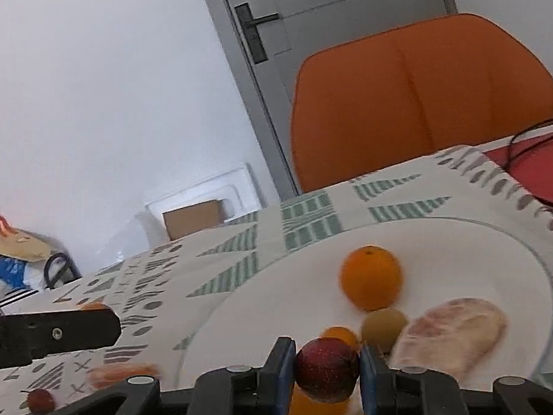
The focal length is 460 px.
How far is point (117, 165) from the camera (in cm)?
168.6
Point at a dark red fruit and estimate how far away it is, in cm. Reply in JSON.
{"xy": [326, 364], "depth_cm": 12.1}
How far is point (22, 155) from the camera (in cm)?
161.6
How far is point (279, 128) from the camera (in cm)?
167.5
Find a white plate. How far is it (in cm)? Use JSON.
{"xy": [447, 257], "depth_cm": 27.7}
